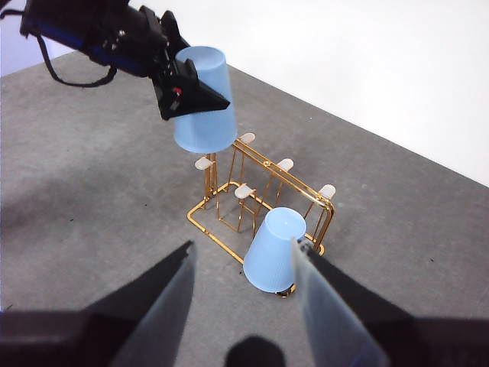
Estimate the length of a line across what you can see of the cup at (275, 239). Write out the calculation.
Physical span ≈ 12.5 cm
Edges: (263, 290), (284, 207)
Span in pixels = √((284 − 263)² + (290 − 207)²) = 86 px
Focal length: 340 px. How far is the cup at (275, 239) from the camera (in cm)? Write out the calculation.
Distance = focal length × physical span ÷ span in pixels = 340 × 12.5 ÷ 86 = 49.4 cm
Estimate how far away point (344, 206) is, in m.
0.678
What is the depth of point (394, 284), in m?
0.572
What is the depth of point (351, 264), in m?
0.590
